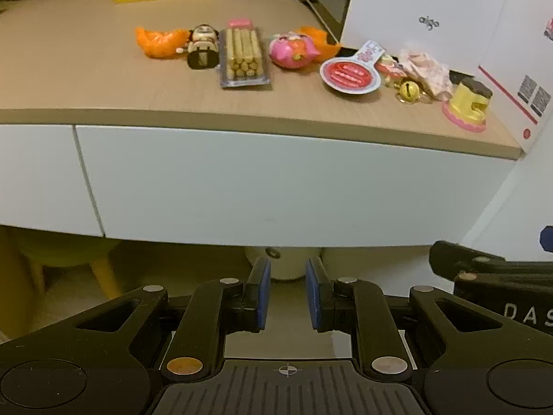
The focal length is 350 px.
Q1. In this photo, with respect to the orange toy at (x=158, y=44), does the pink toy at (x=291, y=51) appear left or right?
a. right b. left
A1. a

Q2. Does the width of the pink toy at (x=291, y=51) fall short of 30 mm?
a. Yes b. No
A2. b

